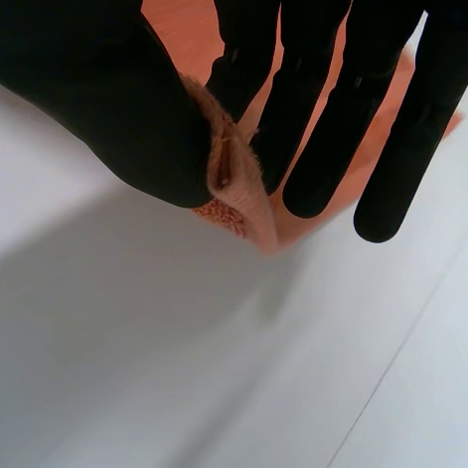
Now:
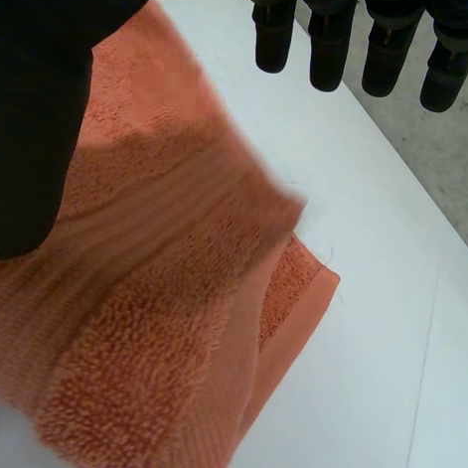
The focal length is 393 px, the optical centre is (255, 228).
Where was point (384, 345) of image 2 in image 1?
[438, 195]
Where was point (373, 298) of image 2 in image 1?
[434, 161]
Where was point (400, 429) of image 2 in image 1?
[442, 253]
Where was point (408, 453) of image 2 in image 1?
[446, 269]
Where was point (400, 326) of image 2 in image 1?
[459, 186]
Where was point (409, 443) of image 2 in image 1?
[449, 263]
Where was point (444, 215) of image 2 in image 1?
out of view
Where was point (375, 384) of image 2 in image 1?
[424, 217]
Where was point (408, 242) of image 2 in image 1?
out of view
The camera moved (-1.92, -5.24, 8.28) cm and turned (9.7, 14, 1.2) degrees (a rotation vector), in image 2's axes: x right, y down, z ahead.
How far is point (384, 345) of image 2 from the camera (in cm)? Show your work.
Match in image 1: (438, 195)
Lens distortion: small
Without the rotation = (438, 195) rotated by (-9.7, -14, -1.2) degrees = (331, 259)
Shift in y = 259 - 345 = -86 px
Pixels from centre = 259 - 228 = 31 px
Depth = (focal length * move down - pixels from centre * move ahead) / shift = (393 * (-5.24) - 31 * 8.28) / (-86) = (-2059.32 - 256.68) / (-86) = -2316 / (-86) = 26.9 cm
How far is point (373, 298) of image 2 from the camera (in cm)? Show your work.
Match in image 1: (434, 161)
Lens distortion: small
Without the rotation = (434, 161) rotated by (-9.7, -14, -1.2) degrees = (325, 228)
Shift in y = 228 - 298 = -70 px
Pixels from centre = 228 - 228 = 0 px
Depth = (focal length * move down - pixels from centre * move ahead) / shift = (393 * (-5.24) - 0 * 8.28) / (-70) = (-2059.32 - 0) / (-70) = -2059.32 / (-70) = 29.4 cm
